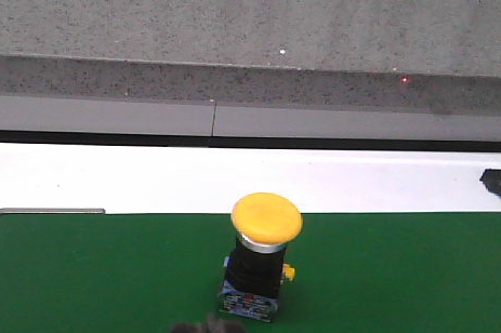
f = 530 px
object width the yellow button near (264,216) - 4 centimetres
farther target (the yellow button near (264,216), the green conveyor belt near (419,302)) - The green conveyor belt
